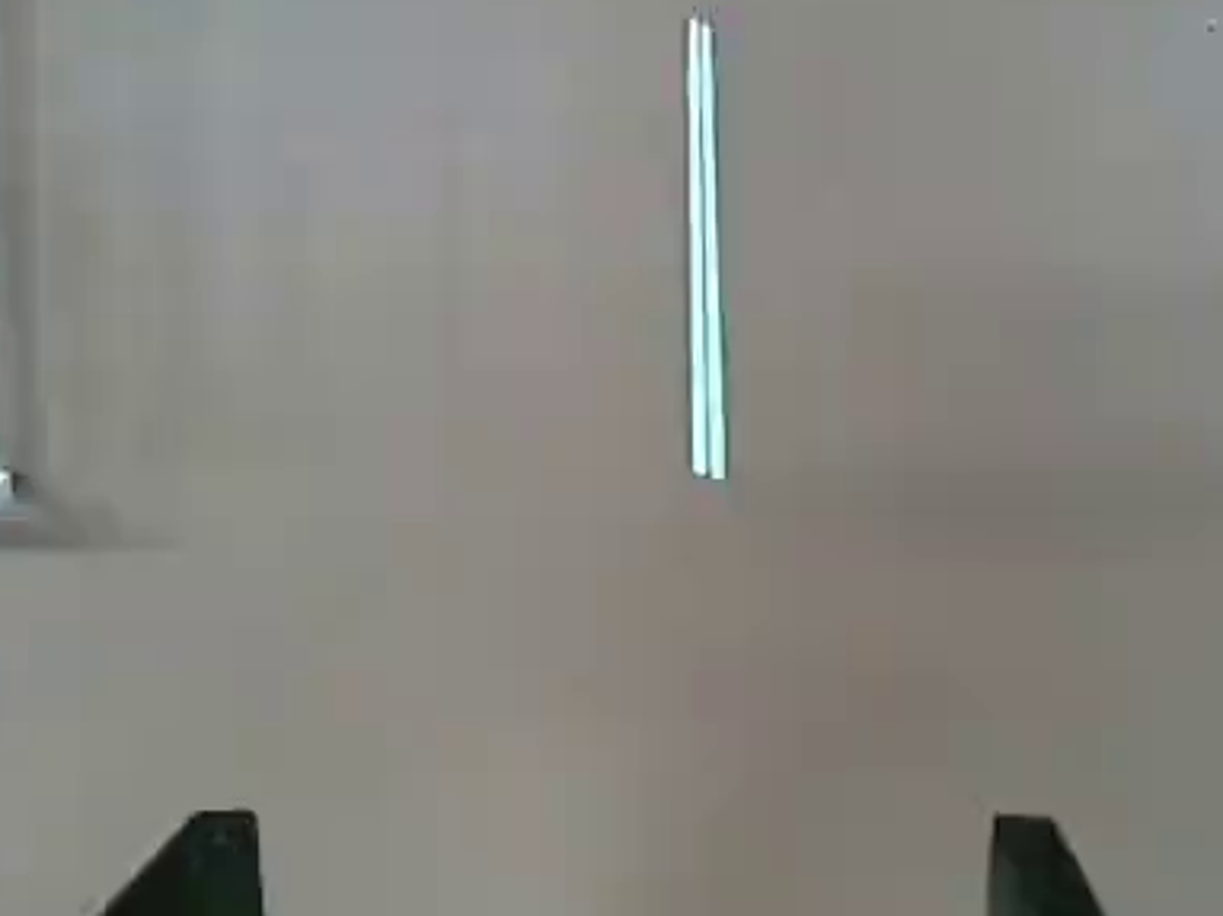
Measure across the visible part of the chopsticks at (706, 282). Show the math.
Real span ~ 23.2 cm
Endpoints: (704, 17), (709, 480)
Span in the image = sqrt((709 - 704)**2 + (480 - 17)**2) = 463 px
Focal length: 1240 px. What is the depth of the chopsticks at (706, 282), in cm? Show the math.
Depth = focal length * real span / span in the image = 1240 * 23.2 / 463 = 62.1 cm
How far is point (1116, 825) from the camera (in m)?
0.69
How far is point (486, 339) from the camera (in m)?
0.63
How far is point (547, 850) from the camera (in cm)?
69.2
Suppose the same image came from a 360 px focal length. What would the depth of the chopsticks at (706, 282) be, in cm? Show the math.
Depth = focal length * real span / span in the image = 360 * 23.2 / 463 = 18.0 cm
